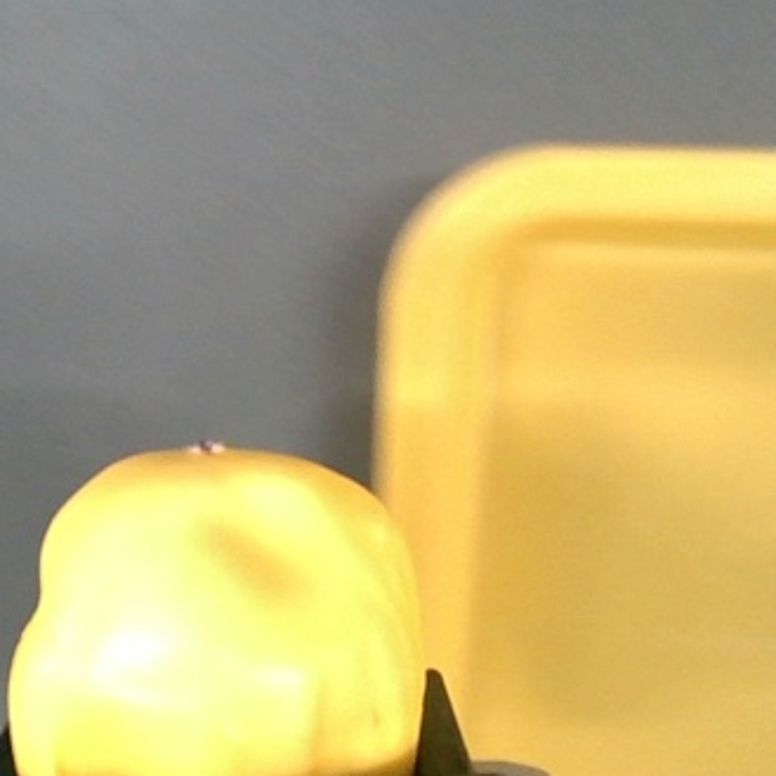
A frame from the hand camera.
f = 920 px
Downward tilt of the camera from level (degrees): 73
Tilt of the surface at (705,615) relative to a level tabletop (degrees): 3
